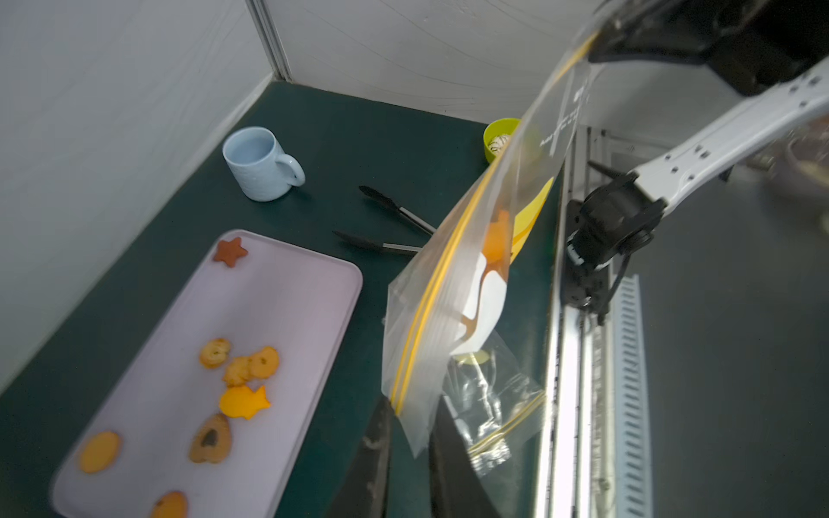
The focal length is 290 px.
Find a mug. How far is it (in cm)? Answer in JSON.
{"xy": [266, 169], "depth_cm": 50.1}
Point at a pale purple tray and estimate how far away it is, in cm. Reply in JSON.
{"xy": [280, 301], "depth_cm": 45.7}
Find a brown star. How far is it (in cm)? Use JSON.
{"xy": [229, 251], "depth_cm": 48.5}
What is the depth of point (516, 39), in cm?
54.3
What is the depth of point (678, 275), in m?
0.472
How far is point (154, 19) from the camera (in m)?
0.479
